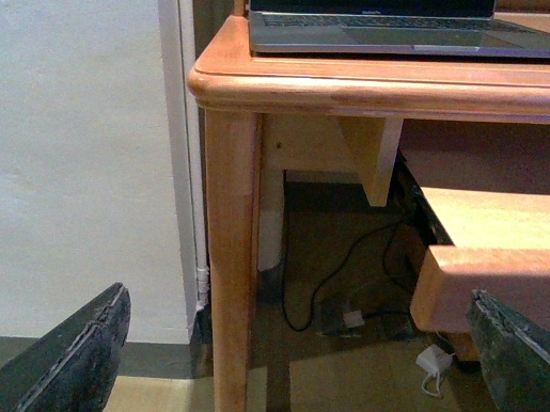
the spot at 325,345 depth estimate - 104 cm
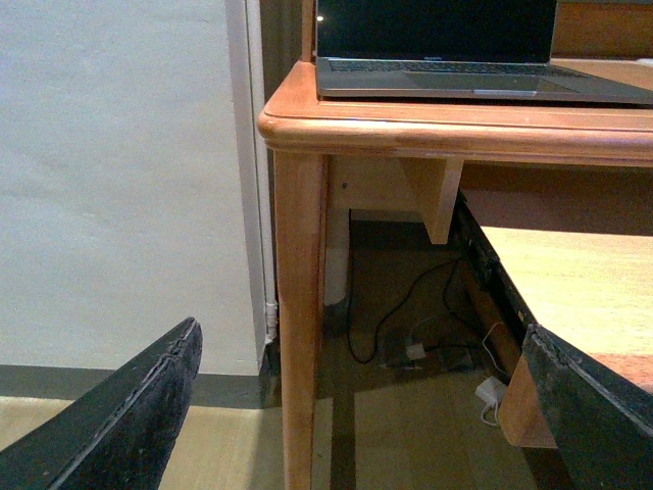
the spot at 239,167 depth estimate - 64 cm
